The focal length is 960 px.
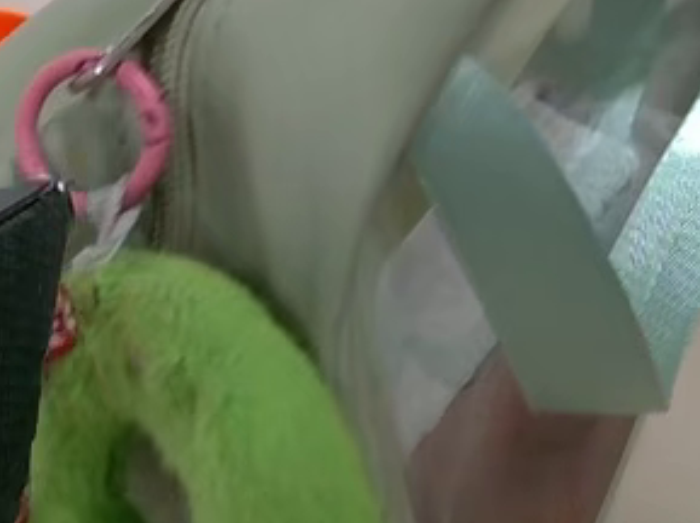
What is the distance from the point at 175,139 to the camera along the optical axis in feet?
0.420

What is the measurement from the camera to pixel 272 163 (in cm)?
12.4

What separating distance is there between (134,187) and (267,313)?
24 mm

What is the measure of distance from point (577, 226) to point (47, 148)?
0.258ft

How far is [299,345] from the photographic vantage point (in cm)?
12.1

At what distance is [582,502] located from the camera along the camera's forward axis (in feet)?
0.776

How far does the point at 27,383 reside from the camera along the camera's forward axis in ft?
0.293

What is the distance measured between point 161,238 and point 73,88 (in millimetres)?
25

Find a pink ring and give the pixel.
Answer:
[90, 117]

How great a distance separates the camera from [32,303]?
9.2 centimetres

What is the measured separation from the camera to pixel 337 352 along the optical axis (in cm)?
12.1

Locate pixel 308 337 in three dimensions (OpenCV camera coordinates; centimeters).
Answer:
(-0.5, 0.9, 12.2)

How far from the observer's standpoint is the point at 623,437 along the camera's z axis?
251 mm

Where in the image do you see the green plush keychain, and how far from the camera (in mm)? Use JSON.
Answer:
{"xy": [202, 470], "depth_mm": 106}

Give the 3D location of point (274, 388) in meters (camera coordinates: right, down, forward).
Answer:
(-0.008, 0.014, 0.110)
